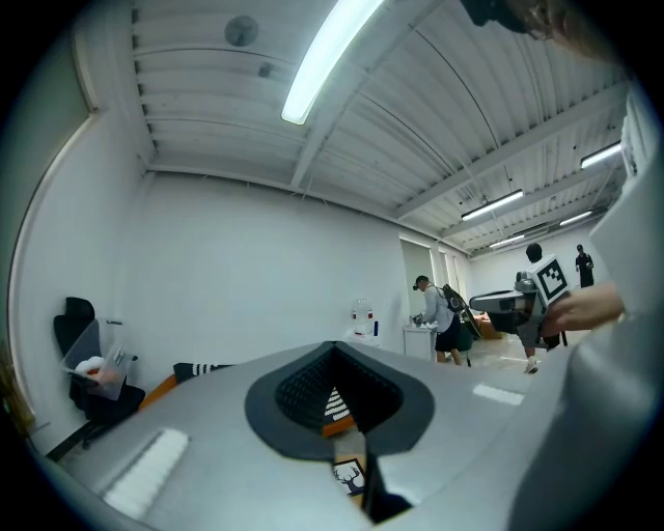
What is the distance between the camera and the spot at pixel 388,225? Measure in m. approximately 2.859 m
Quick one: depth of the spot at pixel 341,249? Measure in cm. approximately 217.7 cm
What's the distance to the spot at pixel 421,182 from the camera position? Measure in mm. approximately 1995 mm
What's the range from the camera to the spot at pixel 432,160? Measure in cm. approximately 158.0 cm
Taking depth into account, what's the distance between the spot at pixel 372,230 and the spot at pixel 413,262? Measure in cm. approximately 121.7 cm
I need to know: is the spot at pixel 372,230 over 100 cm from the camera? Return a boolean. true
